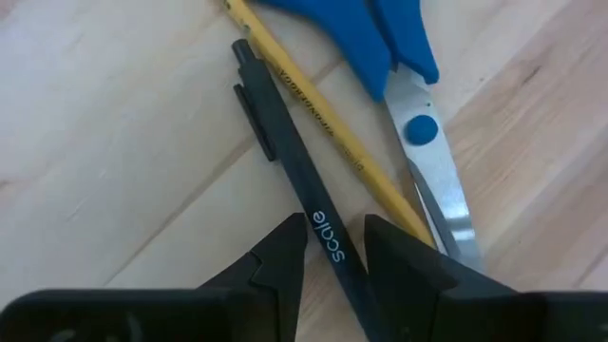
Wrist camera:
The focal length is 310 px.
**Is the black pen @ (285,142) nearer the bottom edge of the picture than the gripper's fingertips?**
No.

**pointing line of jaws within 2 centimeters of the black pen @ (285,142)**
No

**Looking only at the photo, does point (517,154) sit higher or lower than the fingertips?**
Point (517,154) is higher in the photo.

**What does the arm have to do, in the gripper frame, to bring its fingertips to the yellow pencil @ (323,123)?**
You'd move 0.4 centimeters to the left, 3.4 centimeters up and 1.0 centimeters forward.

